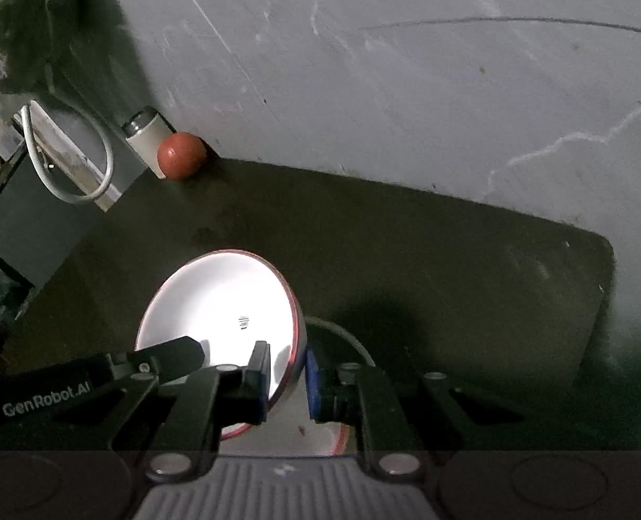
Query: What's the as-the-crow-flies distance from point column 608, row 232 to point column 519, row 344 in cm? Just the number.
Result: 11
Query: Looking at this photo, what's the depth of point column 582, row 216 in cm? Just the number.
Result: 23
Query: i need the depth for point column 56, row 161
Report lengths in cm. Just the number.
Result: 76
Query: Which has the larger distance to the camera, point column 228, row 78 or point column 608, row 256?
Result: point column 228, row 78
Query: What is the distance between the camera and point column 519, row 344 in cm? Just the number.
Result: 21
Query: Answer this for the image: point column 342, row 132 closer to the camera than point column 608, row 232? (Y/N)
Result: N
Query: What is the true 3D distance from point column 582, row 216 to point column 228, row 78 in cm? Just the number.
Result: 35
